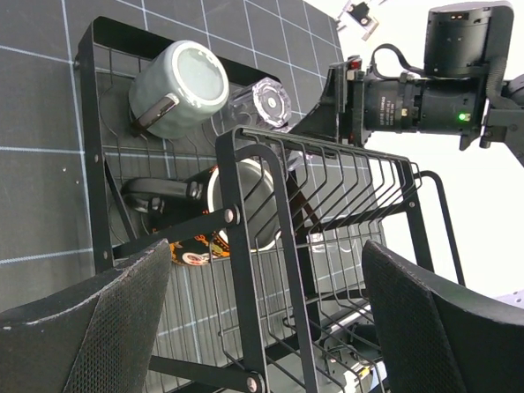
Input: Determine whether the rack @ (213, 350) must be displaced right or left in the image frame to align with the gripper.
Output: right
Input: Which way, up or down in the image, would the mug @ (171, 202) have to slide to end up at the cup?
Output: up
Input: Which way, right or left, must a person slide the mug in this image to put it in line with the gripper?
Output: right
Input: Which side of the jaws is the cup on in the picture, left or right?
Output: left
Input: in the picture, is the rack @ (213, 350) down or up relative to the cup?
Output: down
